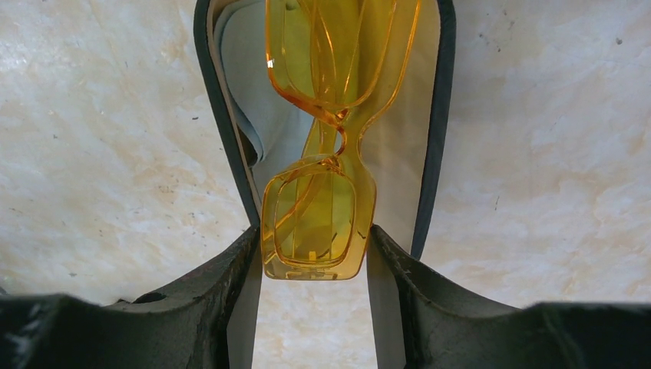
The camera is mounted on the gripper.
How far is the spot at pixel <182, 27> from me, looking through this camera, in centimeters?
15.5
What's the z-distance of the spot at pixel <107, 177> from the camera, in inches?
8.6
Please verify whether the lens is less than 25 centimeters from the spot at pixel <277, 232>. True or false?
true
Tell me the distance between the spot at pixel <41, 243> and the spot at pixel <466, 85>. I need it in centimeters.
33.5
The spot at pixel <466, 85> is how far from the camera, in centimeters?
16.7
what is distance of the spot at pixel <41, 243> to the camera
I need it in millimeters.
269
